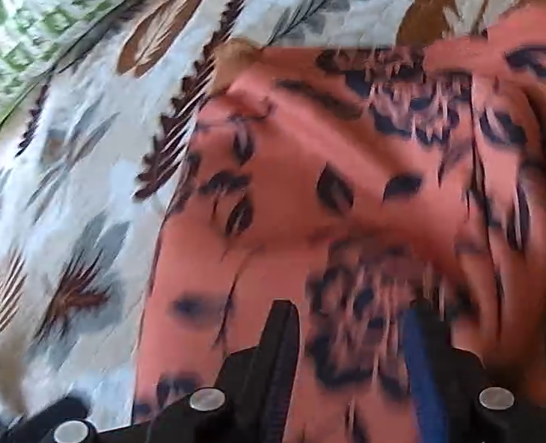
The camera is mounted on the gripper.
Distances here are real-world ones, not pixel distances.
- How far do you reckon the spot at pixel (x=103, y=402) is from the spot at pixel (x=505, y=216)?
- Approx. 31.1 cm
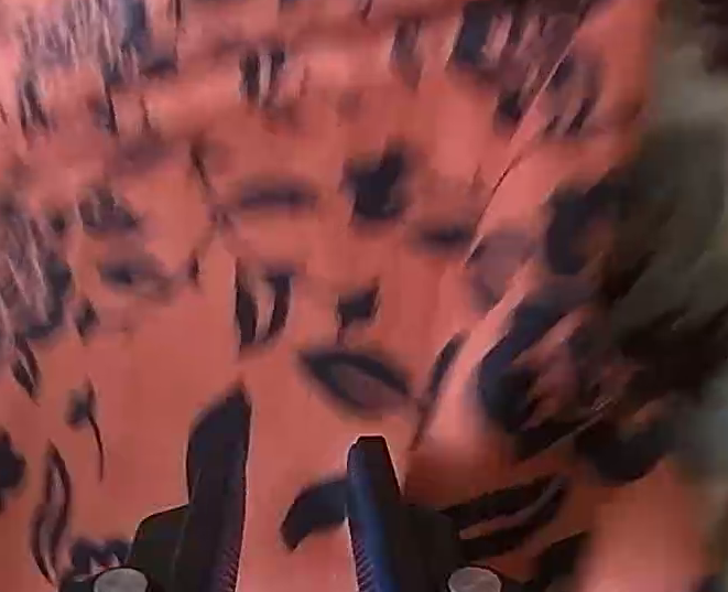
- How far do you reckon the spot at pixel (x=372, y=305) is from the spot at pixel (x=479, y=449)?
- Approx. 6.0 cm
